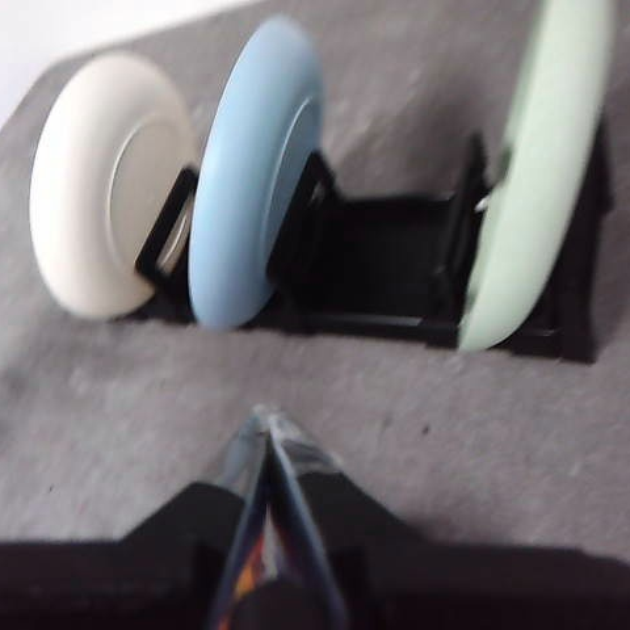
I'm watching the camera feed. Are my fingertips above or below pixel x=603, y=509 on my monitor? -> The fingertips appear above pixel x=603, y=509 in the image.
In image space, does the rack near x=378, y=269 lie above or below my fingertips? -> The rack near x=378, y=269 appears above the fingertips in the camera image.
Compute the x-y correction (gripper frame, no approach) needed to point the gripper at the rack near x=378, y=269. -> Go 7.9 centimetres right and 5.2 centimetres down.
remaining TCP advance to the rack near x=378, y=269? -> About 29.3 centimetres along the axis.
